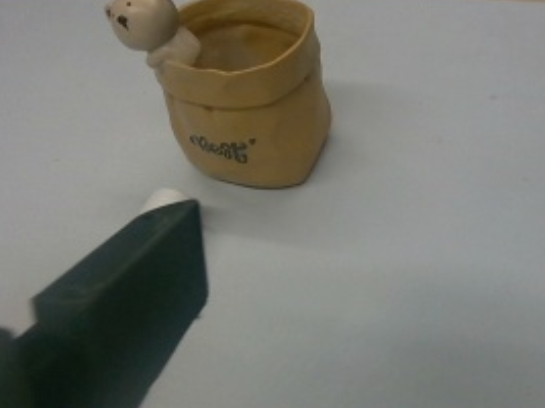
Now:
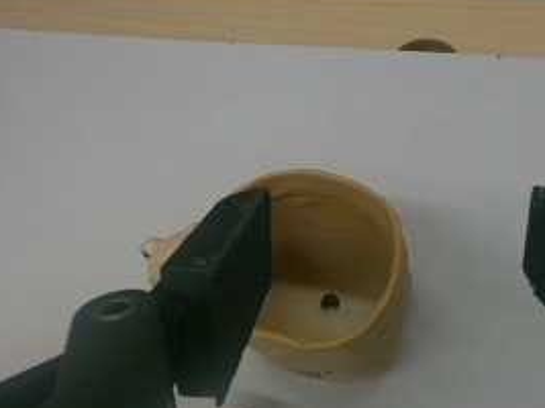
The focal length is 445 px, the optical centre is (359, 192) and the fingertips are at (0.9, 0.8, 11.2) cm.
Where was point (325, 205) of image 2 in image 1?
[263, 38]
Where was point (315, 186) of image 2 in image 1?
[253, 7]
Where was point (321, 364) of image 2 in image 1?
[239, 131]
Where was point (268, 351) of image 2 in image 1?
[187, 124]
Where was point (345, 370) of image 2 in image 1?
[266, 136]
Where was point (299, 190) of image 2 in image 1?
[239, 14]
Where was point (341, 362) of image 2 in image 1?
[259, 122]
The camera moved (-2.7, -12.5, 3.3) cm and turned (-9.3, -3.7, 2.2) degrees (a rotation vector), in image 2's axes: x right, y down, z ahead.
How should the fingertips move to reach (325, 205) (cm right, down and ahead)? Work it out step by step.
In image 1: (263, 38)
Lens distortion: small
Corrected for the turn = (263, 38) rotated by (9.3, 3.7, -2.2) degrees = (279, -42)
Parallax in y = -42 − 205 = -247 px
Pixels from centre = -42 − 192 = -234 px
Depth = (focal length × move down − pixels from centre × move ahead) ÷ parallax = (445 × (-12.5) − (-234) × 3.3) ÷ (-247) = (-5562.5 − (-772.2)) ÷ (-247) = -4790.3 ÷ (-247) = 19.4 cm
Right of the camera = (x − centre x) × depth ÷ focal length = (325 − 359) × 19.4 ÷ 445 = -1.5 cm
Down from the camera = (y − centre y) × depth ÷ focal length = (205 − 192) × 19.4 ÷ 445 = 0.6 cm
Offset = (right, down, depth) − fingertips = (-1.5, 0.6, 19.4) − (0.9, 0.8, 11.2) = (-2.4, -0.2, 8.2) cm
Would the fingertips close on that exact spot? no
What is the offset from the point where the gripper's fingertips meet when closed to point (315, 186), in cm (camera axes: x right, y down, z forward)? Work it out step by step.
In image 1: (253, 7)
Lens distortion: small
Corrected for the turn = (253, 7) rotated by (9.3, 3.7, -2.2) degrees = (266, -77)
Parallax in y = -77 − 186 = -263 px
Pixels from centre = -77 − 192 = -269 px
Depth = (focal length × move down − pixels from centre × move ahead) ÷ parallax = (445 × (-12.5) − (-269) × 3.3) ÷ (-263) = (-5562.5 − (-887.7)) ÷ (-263) = -4674.8 ÷ (-263) = 17.8 cm
Right of the camera = (x − centre x) × depth ÷ focal length = (315 − 359) × 17.8 ÷ 445 = -1.8 cm
Down from the camera = (y − centre y) × depth ÷ focal length = (186 − 192) × 17.8 ÷ 445 = -0.2 cm
Offset = (right, down, depth) − fingertips = (-1.8, -0.2, 17.8) − (0.9, 0.8, 11.2) = (-2.7, -1.0, 6.6) cm
Would the fingertips close on that exact spot? no
